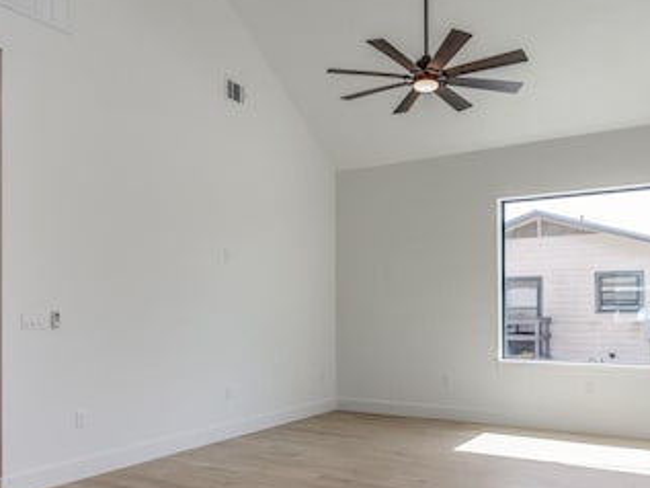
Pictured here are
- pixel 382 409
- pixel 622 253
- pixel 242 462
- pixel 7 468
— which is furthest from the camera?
pixel 382 409

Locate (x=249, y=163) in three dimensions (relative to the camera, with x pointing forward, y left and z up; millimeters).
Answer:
(6281, 774, 816)

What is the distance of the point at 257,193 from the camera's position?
251 inches

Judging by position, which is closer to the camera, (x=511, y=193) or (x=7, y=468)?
(x=7, y=468)

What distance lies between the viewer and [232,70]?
240 inches

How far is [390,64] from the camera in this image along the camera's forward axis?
5977 millimetres

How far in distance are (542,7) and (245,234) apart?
133 inches

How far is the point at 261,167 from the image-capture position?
645 centimetres

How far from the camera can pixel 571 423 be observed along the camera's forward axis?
584 cm

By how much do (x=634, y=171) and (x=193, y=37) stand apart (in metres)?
4.37

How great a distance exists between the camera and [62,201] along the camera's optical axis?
4432mm

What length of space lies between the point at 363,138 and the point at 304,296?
1.96 m

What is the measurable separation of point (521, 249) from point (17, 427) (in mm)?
5021

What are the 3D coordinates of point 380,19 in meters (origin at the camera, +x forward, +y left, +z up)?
(5.61, -0.51, 2.02)

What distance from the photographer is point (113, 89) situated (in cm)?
488

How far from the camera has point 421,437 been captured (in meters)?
5.68

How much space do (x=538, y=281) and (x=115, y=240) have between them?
4243 mm

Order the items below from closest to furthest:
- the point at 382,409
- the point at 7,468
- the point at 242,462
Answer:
the point at 7,468 < the point at 242,462 < the point at 382,409

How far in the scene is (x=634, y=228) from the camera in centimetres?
587

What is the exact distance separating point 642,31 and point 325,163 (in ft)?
12.1

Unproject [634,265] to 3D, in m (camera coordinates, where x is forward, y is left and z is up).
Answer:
(5.86, -3.09, -0.23)

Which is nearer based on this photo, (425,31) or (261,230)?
(425,31)
